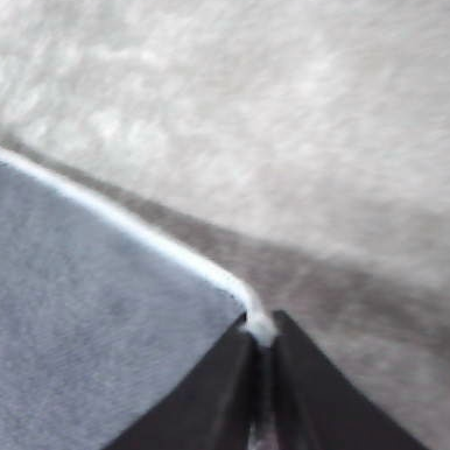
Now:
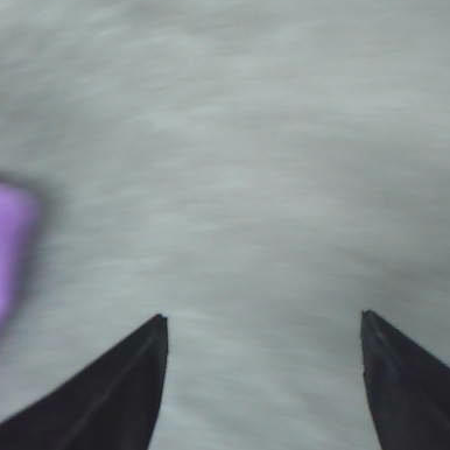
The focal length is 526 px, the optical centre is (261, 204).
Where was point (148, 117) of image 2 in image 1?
[81, 301]
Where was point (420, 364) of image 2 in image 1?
on the gripper
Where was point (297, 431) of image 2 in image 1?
out of view
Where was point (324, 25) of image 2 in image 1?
[392, 48]
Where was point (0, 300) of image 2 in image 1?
out of view
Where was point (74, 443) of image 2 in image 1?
on the gripper
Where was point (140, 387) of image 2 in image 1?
on the gripper
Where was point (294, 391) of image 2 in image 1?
out of view
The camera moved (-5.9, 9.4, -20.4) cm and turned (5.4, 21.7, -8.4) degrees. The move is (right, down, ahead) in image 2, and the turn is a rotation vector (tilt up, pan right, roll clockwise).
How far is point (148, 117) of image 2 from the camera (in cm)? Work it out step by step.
In image 1: (81, 301)
Lens distortion: small
Corrected for the turn = (81, 301) rotated by (-5.4, -21.7, 8.4) degrees = (-220, 333)
Parallax in x = -220 − 148 = -368 px
Pixels from centre = -220 − 261 = -481 px
Depth = (focal length × move right − pixels from centre × move ahead) ÷ parallax = (526 × (-5.9) − (-481) × (-20.4)) ÷ (-368) = (-3103.4 − 9812.4) ÷ (-368) = -12915.8 ÷ (-368) = 35.1 cm
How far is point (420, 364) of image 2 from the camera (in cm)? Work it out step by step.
In image 1: it moves with the camera, so can't triangulate
Depth ≈ 9.8 cm
